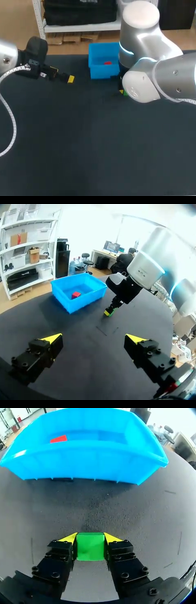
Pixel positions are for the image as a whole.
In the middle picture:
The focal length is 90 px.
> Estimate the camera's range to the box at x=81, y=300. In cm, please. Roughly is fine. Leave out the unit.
32
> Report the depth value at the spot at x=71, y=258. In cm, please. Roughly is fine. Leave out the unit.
207
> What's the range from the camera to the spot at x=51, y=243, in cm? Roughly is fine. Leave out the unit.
138
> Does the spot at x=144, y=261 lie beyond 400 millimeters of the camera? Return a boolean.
False
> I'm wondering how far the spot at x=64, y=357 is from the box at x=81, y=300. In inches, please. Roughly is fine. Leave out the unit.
8
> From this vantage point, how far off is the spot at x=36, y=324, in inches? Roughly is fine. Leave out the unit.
10
